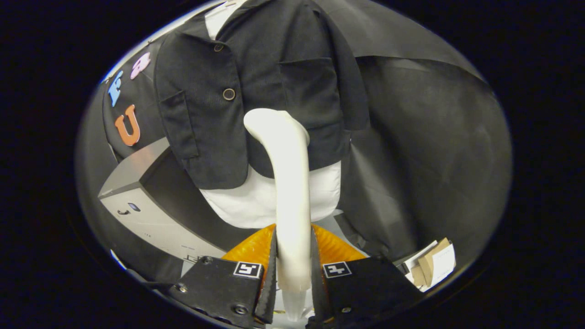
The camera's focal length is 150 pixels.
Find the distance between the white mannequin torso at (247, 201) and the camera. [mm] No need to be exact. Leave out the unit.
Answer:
300
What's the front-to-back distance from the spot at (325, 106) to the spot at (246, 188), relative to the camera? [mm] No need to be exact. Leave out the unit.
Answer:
67
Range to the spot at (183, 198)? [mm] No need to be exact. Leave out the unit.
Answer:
280
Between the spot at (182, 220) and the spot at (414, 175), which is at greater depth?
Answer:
spot at (414, 175)
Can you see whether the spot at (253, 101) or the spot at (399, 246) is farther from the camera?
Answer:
spot at (399, 246)
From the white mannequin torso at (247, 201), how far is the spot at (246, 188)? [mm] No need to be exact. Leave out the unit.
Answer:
39
